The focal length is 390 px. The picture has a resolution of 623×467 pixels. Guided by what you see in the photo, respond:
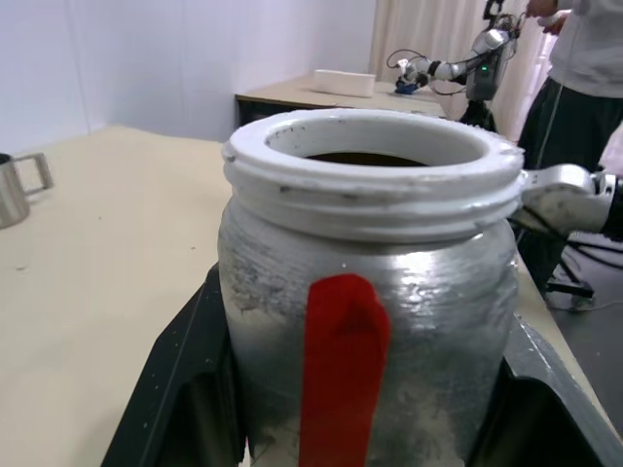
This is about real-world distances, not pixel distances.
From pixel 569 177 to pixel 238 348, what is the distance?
1.301 ft

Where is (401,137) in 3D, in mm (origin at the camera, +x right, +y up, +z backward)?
(16, 18, -70)

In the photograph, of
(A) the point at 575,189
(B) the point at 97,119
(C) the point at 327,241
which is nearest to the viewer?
(C) the point at 327,241

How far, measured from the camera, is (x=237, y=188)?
0.193ft

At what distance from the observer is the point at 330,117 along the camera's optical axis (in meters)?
0.069

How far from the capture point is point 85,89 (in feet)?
2.373

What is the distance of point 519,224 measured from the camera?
1.284ft

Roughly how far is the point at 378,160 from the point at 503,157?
2.2cm

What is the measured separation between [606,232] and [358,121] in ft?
1.312

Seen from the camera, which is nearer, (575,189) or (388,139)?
(388,139)

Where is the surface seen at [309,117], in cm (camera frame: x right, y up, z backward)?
(-0.1, 2.1, -6.9)

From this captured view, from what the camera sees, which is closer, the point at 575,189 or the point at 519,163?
the point at 519,163

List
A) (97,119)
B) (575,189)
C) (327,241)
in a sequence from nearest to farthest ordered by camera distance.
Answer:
(327,241), (575,189), (97,119)

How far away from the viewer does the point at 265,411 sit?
0.203ft

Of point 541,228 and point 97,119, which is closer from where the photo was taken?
point 541,228

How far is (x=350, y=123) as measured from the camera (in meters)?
0.070

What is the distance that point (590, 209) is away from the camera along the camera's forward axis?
354 mm

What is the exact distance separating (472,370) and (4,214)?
1.661 ft

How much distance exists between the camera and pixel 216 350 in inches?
2.41

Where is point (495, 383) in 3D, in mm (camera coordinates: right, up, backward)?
(30, -25, -62)

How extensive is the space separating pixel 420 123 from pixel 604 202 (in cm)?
37.8

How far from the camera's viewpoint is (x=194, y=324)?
0.066 meters
